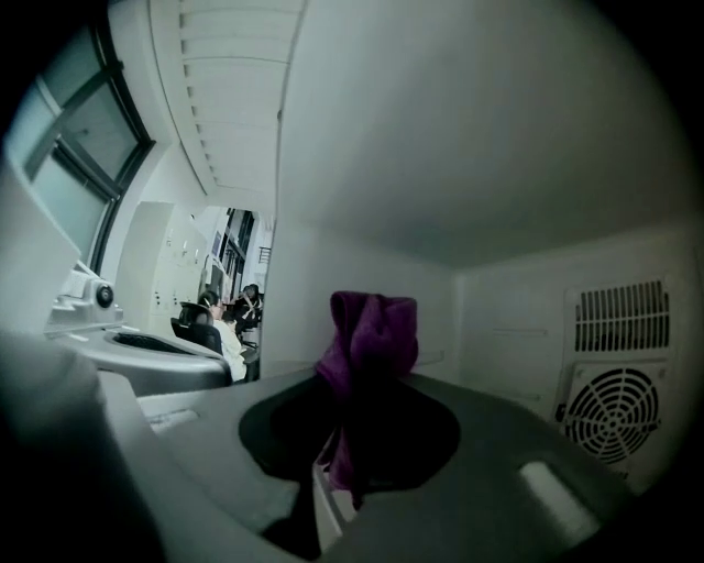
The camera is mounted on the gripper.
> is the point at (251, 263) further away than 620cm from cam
No
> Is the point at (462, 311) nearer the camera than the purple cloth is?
No
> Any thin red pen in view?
No
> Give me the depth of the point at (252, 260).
397.0cm
